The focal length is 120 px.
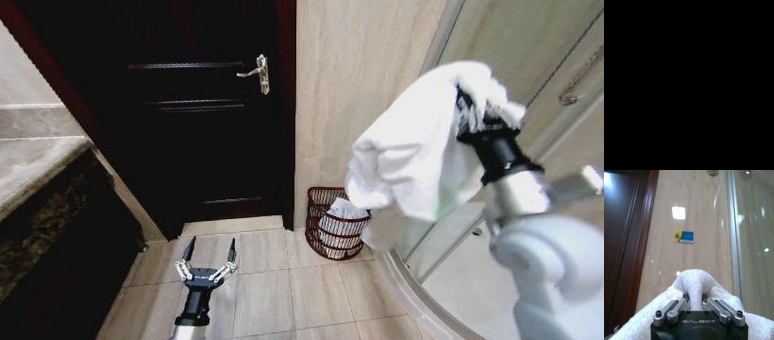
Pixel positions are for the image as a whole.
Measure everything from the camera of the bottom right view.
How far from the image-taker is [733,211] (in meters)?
0.80

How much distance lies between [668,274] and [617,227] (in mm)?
509

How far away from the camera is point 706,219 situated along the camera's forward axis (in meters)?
0.80

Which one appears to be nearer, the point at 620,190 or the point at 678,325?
the point at 678,325

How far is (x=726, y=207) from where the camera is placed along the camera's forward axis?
831 millimetres

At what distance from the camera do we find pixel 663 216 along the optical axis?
0.81m

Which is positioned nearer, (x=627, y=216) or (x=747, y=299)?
(x=747, y=299)

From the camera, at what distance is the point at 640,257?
69.2 cm

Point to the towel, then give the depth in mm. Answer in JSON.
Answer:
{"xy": [695, 282], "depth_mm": 194}

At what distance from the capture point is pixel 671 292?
0.685 ft

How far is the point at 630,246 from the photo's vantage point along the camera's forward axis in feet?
2.75

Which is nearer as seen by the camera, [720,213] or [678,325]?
[678,325]

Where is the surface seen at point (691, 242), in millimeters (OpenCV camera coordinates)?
(16, -56, 742)

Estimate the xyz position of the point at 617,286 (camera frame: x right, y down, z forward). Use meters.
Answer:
(-0.449, 0.148, 0.752)

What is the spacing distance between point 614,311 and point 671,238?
0.47m

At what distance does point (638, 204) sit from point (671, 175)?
305 millimetres

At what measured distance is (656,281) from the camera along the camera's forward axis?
26.25 inches

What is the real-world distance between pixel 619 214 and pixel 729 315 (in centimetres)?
101.8
